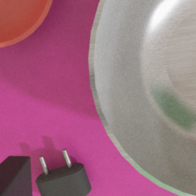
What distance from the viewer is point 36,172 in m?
0.255

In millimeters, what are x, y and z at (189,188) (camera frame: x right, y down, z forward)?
(59, 59, 191)

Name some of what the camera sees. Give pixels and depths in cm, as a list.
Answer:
- plug (63, 179): 23.5 cm

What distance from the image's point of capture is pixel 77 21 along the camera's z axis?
229mm

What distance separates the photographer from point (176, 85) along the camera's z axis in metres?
0.231

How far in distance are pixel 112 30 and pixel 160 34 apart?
46 millimetres

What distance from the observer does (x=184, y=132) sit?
22.7cm

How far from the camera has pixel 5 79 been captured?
0.790ft

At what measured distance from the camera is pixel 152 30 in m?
0.220

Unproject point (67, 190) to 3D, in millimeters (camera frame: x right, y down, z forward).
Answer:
(-23, 71, 236)

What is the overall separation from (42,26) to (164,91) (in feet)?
0.342

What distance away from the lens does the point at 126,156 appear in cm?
18.3

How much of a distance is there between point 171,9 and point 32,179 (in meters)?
0.175

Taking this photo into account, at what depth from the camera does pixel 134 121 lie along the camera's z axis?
210 millimetres
